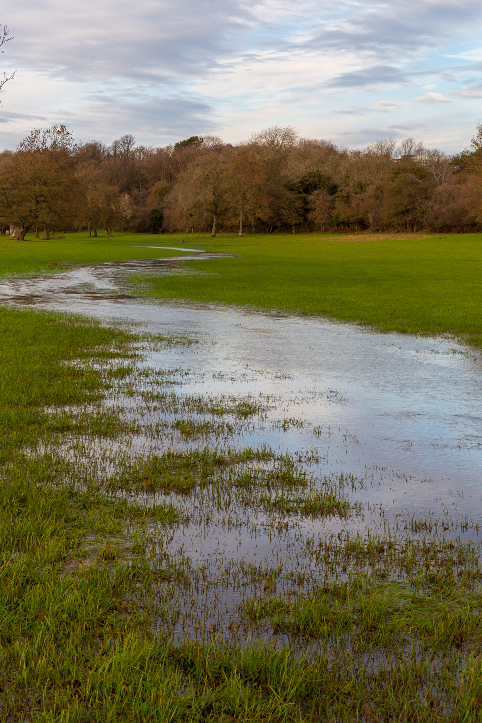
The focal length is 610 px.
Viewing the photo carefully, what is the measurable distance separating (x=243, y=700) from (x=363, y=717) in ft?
2.04

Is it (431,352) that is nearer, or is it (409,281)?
(431,352)

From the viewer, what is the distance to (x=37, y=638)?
3533mm

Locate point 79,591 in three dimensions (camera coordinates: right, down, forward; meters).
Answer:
(-1.07, 1.52, 4.03)

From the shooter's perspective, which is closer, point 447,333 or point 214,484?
point 214,484

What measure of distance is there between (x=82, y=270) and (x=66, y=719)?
3815 cm

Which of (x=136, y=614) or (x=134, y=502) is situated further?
(x=134, y=502)

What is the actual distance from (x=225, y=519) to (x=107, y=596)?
1582 millimetres

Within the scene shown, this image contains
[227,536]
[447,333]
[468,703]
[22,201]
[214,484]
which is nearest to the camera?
[468,703]

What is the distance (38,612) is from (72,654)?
502 mm

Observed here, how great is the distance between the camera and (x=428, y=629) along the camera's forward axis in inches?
152

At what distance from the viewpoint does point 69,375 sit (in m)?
10.8

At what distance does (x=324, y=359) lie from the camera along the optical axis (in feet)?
43.2

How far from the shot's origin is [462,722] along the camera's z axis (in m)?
3.11

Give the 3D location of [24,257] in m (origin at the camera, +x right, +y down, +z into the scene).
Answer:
(-16.56, -7.94, 46.59)

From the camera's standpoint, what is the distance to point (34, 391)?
9.52 m

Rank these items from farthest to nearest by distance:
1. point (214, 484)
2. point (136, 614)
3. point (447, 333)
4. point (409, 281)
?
1. point (409, 281)
2. point (447, 333)
3. point (214, 484)
4. point (136, 614)

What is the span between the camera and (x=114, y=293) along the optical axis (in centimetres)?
2669

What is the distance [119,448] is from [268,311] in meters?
14.5

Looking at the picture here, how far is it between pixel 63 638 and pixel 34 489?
242cm

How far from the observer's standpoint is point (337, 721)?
3.12 metres

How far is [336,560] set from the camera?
4.73 meters

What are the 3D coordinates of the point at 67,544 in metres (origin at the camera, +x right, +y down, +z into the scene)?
(-1.37, 1.44, 4.82)
